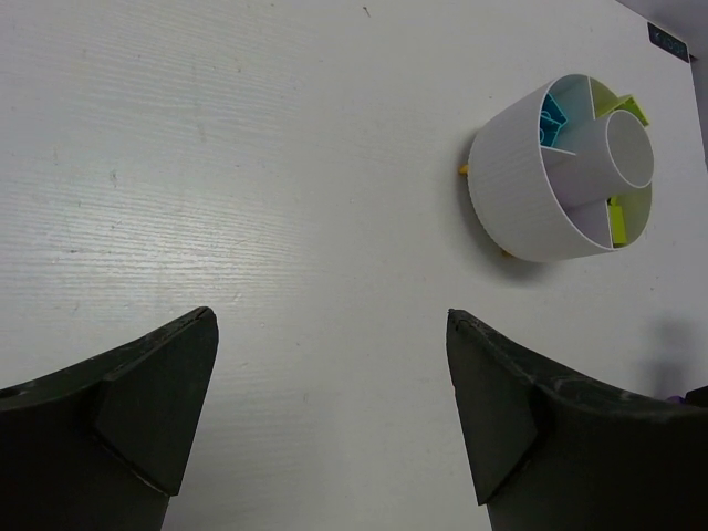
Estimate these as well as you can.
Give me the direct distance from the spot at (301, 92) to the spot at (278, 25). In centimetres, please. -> Approx. 5.5 centimeters
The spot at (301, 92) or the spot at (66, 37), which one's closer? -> The spot at (66, 37)
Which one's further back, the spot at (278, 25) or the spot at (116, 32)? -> The spot at (278, 25)
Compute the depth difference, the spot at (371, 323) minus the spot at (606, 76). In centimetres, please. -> Approx. -21.5 centimeters
